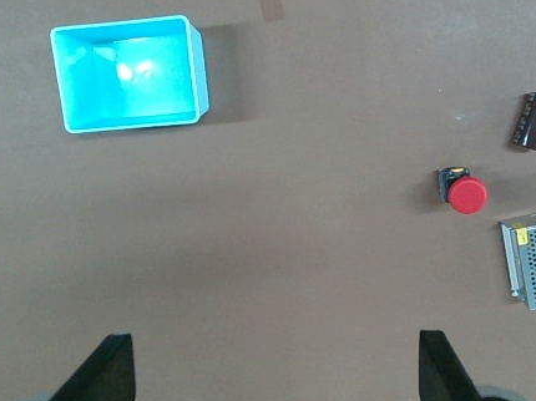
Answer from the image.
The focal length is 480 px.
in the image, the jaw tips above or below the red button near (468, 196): Below.
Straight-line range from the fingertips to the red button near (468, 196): 15 in.
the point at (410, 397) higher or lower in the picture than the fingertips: Lower.
